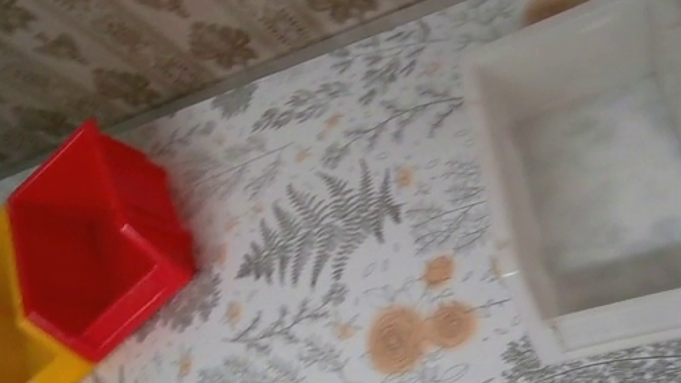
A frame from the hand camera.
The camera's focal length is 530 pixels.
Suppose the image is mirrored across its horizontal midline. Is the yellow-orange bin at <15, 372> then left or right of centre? Left
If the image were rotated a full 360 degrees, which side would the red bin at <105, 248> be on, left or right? Left
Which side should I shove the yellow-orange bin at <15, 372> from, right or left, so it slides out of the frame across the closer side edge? Right
